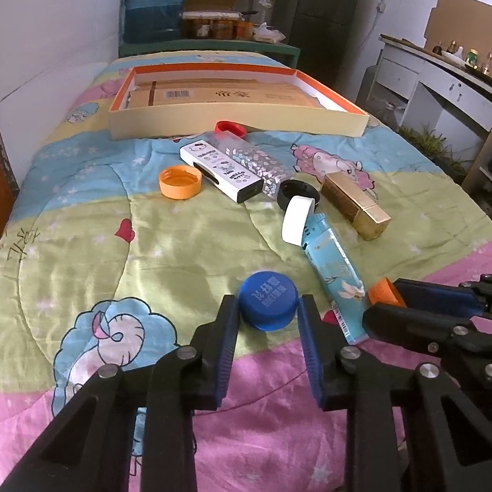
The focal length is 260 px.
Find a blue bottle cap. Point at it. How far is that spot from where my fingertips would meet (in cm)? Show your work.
Where the fingertips would meet: at (268, 302), depth: about 13.1 cm
Blue bottle cap: at (268, 297), depth: about 12.1 cm
Forward = object depth - fingertip depth = 12.1 - 13.1 = -1.0 cm
Right of the fingertips: about 0.0 cm
Down from the fingertips: about -0.5 cm
Distance = sqrt(forward^2 + right^2 + down^2) = sqrt((-1.0)^2 + 0.0^2 + (-0.5)^2) = 1.1 cm
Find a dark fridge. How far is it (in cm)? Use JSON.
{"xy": [319, 34], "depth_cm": 171.4}
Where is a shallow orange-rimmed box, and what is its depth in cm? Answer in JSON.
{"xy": [337, 115], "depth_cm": 27.8}
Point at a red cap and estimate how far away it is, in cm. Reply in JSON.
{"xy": [223, 125], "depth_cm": 23.8}
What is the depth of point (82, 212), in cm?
14.7
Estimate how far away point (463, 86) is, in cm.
83.1
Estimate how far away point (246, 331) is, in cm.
11.9
